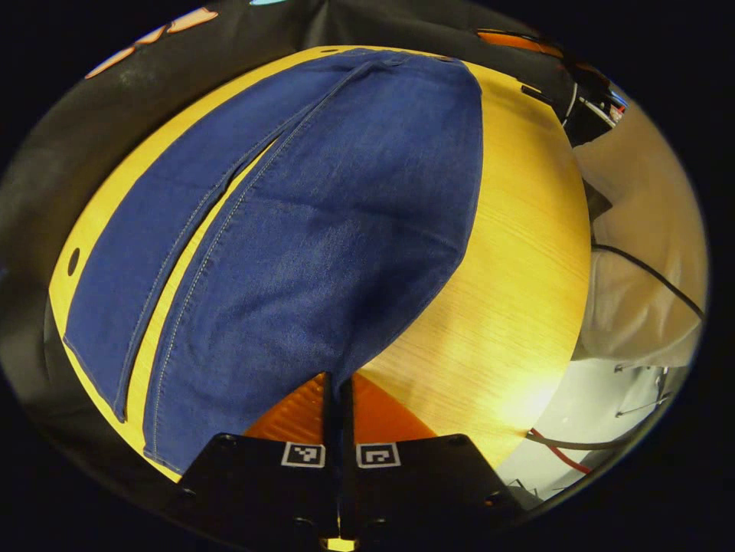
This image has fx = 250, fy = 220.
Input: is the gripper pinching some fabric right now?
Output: yes, the edge of the fabric is caught between the gripper's fingers.
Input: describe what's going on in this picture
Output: a gripper with orange and black fingers is holding the edge of a blue denim garment spread out on a yellow wooden surface. there's dark material around the left side, and someone in beige clothing seems to be on the right, near some cables.
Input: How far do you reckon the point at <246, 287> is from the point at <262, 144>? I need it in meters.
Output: 0.169 m
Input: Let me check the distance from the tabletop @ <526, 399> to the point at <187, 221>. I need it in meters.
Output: 0.323 m
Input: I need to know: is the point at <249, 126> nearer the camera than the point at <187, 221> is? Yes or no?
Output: no
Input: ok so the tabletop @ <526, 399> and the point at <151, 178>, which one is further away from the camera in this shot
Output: the point at <151, 178>
